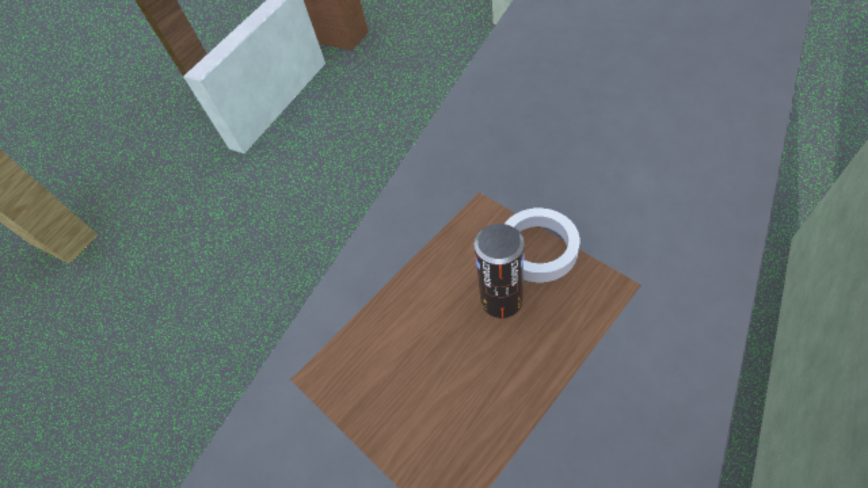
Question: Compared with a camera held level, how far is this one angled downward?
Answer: 54 degrees

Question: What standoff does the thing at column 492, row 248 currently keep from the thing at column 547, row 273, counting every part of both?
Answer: 1.5cm

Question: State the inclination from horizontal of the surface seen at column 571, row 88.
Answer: 0 degrees

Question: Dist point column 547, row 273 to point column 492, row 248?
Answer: 13.4cm

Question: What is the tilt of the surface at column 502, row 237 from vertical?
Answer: 90 degrees

